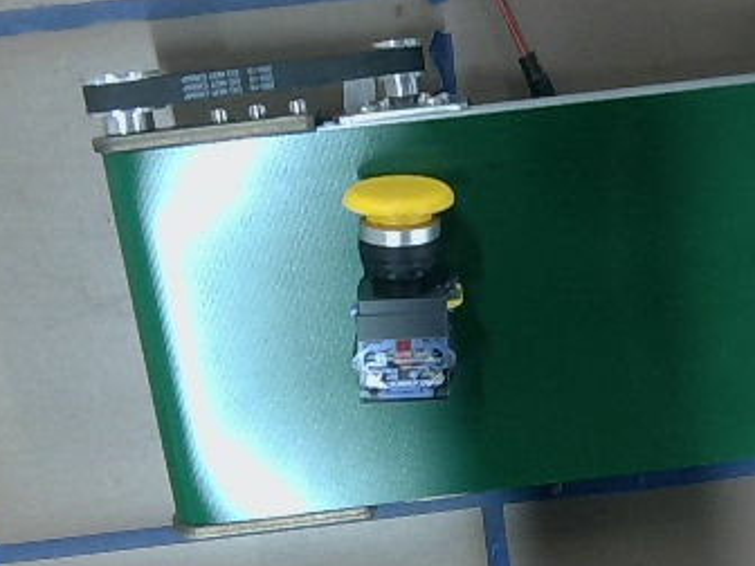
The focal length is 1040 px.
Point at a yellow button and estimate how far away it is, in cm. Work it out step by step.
Location: (403, 201)
Edge pixels: (342, 202), (452, 202)
Size in pixels = 452 - 342 = 110 px
Physical size: about 3.9 cm
Depth = focal length * physical size / size in pixels = 1040 * 3.9 / 110 = 36.9 cm
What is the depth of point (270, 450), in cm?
40.3
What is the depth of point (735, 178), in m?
0.386
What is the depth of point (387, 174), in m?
0.379
